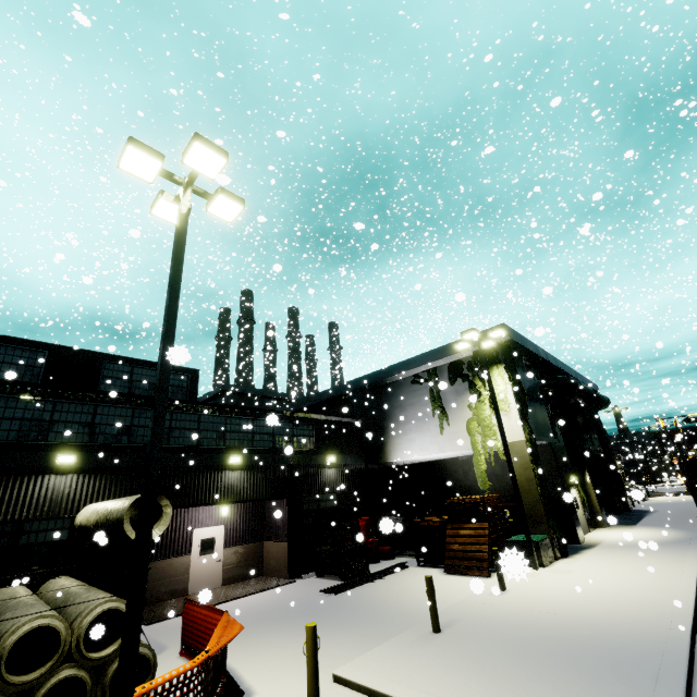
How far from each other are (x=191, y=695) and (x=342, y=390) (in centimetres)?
1867

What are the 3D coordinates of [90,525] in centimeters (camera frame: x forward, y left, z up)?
(1000, 739, -508)

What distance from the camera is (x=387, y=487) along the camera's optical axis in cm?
2652

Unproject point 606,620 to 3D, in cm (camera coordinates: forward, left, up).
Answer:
(833, -616, -649)

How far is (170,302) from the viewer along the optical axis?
6.32 m

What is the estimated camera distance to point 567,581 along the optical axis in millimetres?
11625

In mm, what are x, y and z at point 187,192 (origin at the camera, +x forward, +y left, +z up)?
(7402, 3412, 3319)

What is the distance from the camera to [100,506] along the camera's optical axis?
1012 cm

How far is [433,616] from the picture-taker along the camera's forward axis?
858 centimetres

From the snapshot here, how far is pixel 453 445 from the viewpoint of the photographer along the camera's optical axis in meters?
19.3

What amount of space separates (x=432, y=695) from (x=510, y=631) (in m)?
3.40

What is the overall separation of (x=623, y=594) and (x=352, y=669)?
8303 mm

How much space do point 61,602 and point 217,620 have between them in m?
3.75

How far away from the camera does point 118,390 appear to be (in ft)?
53.6

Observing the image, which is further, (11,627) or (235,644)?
(235,644)

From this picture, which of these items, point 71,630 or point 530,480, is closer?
point 71,630

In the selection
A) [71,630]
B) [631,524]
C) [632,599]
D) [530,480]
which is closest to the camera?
[71,630]

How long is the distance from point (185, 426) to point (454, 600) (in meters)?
12.1

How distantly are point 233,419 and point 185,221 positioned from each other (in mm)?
11520

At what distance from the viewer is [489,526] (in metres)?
14.6

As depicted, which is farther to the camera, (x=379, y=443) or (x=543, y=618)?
(x=379, y=443)

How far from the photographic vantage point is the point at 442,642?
7.97 meters

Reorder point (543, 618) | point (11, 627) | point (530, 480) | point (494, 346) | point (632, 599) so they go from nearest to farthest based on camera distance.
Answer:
point (11, 627)
point (543, 618)
point (632, 599)
point (530, 480)
point (494, 346)
